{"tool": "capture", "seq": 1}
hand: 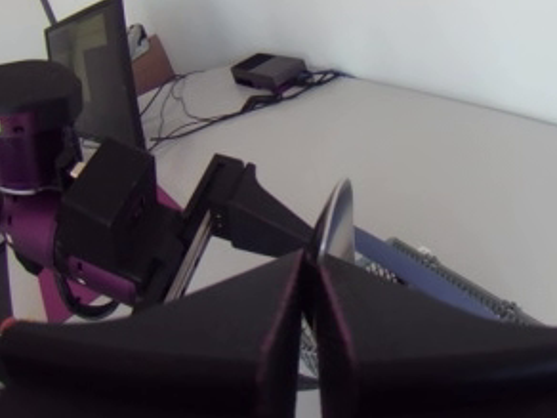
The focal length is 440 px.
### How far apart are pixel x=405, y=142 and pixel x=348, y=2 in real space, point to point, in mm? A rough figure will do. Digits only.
264

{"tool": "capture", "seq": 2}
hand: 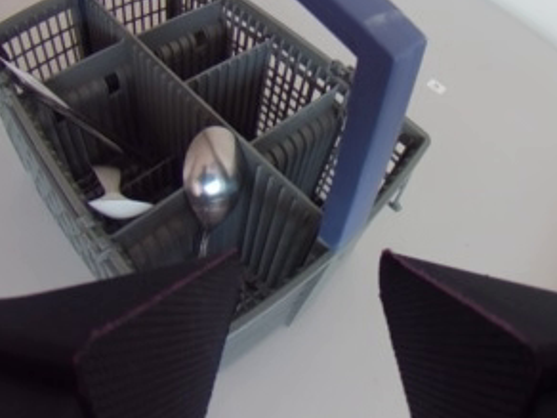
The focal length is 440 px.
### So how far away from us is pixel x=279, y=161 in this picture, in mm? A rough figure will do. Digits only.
208

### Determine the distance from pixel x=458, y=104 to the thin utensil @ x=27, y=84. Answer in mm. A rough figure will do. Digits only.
378

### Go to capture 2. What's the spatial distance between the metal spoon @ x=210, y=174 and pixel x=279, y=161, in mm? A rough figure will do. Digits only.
43

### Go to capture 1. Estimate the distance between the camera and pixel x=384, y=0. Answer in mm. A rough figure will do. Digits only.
610

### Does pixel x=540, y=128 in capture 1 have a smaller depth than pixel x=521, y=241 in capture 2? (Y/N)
N

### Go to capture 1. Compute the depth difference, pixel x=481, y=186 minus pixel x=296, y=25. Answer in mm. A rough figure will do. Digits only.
-253

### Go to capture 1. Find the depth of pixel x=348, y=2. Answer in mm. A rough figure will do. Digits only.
658

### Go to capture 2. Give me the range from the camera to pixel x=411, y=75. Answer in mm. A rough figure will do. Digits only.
103

